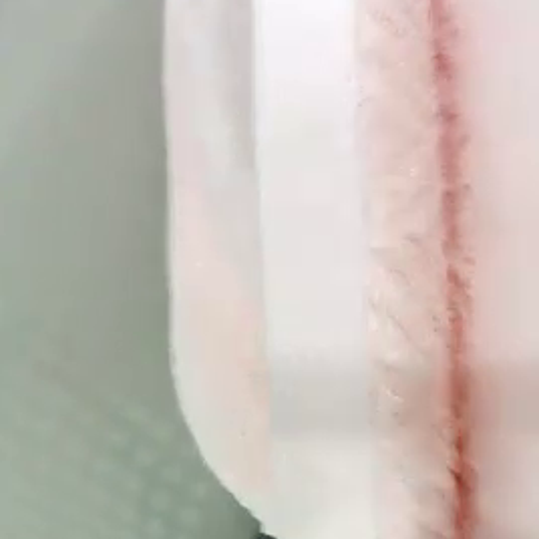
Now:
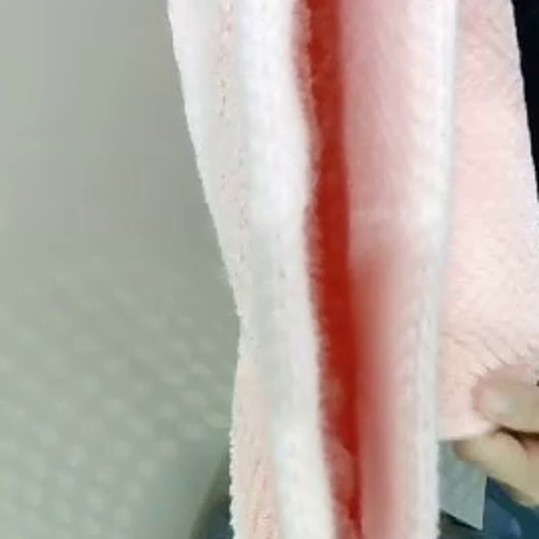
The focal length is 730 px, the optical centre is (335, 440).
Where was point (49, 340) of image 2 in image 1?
[108, 368]
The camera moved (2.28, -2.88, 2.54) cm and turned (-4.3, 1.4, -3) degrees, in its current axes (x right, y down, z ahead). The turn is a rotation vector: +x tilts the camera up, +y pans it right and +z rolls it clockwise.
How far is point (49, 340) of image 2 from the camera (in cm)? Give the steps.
In image 1: (108, 368)
Lens distortion: too large to triangulate
Depth ≈ 45.1 cm
